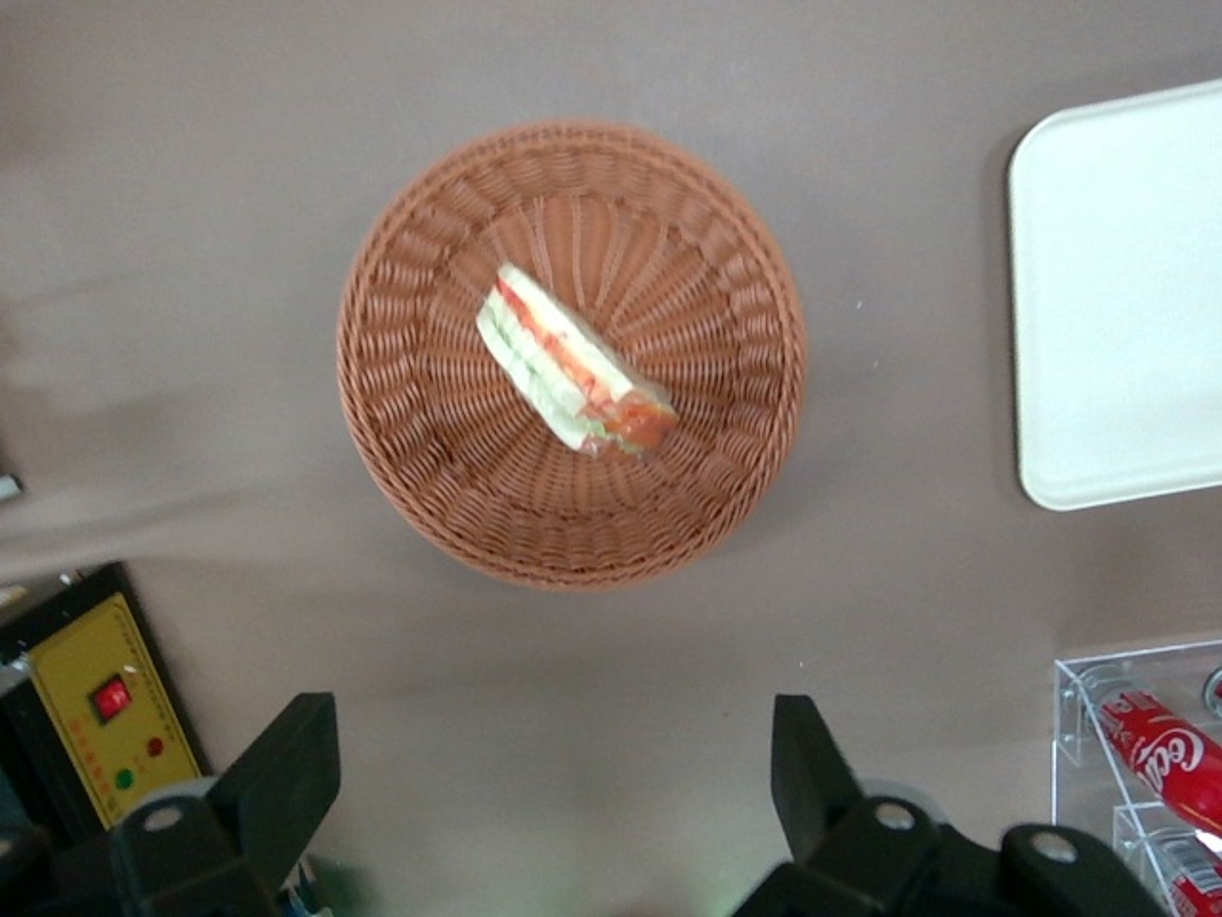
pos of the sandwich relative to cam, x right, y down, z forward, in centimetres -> (-2.5, -5.9, 41.1)
